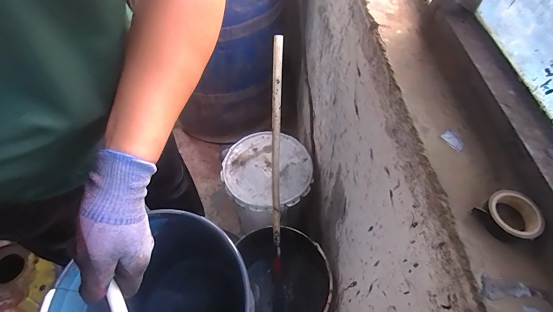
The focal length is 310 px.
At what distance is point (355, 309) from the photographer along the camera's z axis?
671 millimetres

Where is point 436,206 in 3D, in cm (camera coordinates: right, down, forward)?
(17.4, 5.5, 33.6)

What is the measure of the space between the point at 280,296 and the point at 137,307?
1.523 feet

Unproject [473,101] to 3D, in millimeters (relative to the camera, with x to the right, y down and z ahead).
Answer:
(248, -69, 389)

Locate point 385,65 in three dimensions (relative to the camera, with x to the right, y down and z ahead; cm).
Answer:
(16.2, -13.4, 45.9)

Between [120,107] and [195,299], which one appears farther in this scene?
[195,299]

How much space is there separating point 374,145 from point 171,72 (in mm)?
344

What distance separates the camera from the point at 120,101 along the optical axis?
32.0 centimetres

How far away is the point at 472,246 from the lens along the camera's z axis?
0.969 feet

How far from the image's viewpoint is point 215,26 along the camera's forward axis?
1.138 feet

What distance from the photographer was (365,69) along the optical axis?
551mm

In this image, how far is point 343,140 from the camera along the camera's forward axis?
71.5 centimetres

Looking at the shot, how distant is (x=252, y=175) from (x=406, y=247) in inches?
25.14

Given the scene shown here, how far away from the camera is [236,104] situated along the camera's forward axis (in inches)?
49.18

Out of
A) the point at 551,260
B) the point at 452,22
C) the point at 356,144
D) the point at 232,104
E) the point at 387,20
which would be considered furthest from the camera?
the point at 232,104

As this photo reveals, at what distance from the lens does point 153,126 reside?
32.0cm

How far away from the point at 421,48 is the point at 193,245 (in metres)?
0.664

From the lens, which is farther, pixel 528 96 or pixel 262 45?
pixel 262 45

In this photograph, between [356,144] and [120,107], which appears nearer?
[120,107]

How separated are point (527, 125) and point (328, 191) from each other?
0.591 meters

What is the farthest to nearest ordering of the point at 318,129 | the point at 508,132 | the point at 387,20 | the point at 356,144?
the point at 318,129 → the point at 356,144 → the point at 387,20 → the point at 508,132

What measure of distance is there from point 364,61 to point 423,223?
0.311 meters

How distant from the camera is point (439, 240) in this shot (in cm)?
33.4
